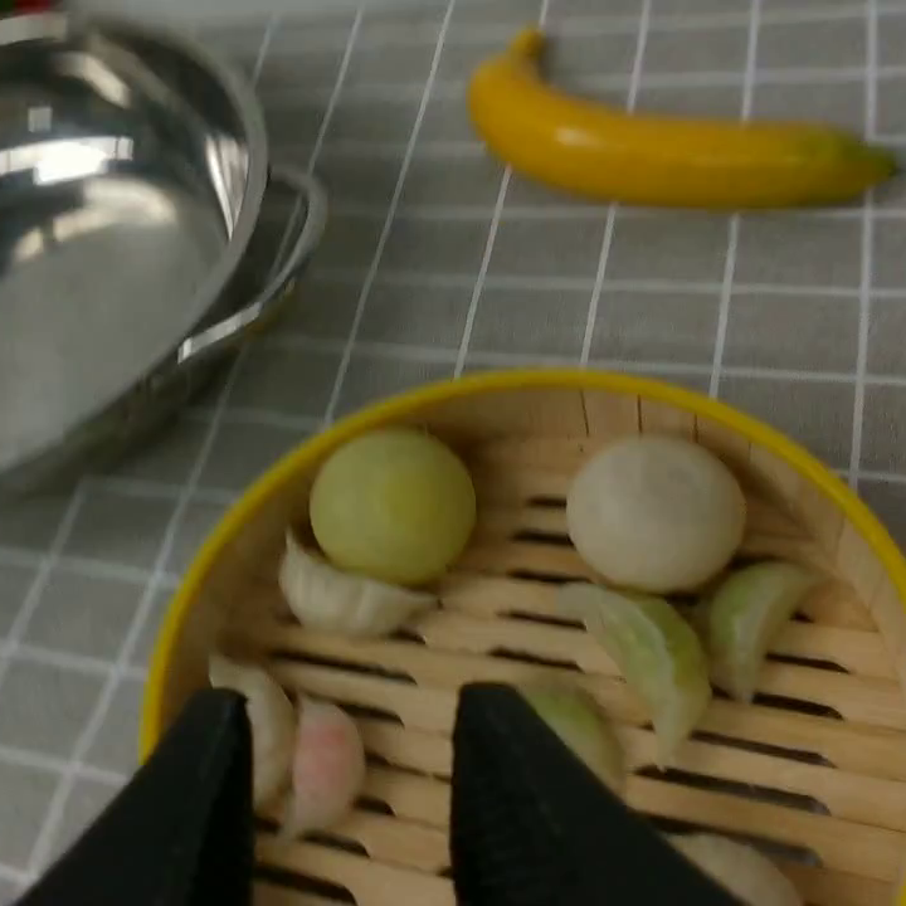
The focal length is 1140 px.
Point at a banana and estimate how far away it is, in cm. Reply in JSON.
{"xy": [662, 161], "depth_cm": 46.3}
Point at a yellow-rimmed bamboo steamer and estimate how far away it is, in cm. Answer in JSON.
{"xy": [818, 769], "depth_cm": 33.3}
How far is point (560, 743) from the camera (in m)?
0.098
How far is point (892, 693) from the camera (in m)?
0.342
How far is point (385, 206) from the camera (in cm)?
54.3
